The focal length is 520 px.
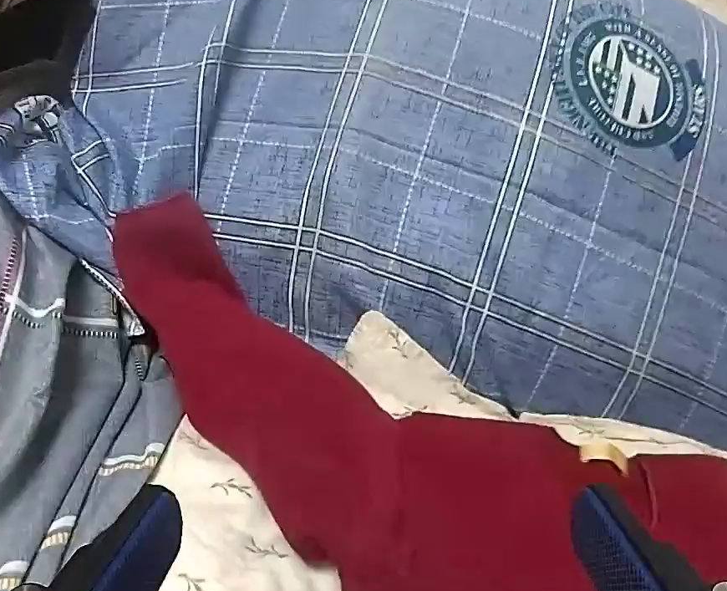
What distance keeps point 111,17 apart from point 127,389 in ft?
1.28

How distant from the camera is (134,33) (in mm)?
456

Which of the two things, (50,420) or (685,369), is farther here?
(685,369)

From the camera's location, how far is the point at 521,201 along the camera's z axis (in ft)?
1.47

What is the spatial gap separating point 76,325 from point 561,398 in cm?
45.9

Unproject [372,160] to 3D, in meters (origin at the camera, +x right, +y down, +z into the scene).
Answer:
(0.008, -0.122, 0.452)

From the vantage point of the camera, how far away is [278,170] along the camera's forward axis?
1.512ft

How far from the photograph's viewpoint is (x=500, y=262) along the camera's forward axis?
0.45 metres

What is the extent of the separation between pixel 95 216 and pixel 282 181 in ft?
0.62

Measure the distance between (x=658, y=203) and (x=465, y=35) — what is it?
0.24m

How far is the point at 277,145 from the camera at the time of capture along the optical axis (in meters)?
0.46

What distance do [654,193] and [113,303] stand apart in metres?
0.53

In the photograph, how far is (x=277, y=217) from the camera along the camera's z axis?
0.46 metres

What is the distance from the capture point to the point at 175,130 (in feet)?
1.53

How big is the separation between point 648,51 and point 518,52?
140mm

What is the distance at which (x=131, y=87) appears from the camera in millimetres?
467

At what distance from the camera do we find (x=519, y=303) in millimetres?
454

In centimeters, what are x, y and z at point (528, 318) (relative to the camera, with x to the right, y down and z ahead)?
(15.1, 2.0, 45.5)

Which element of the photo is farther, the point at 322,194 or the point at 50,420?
the point at 322,194

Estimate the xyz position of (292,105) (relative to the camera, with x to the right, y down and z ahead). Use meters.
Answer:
(-0.067, -0.178, 0.456)
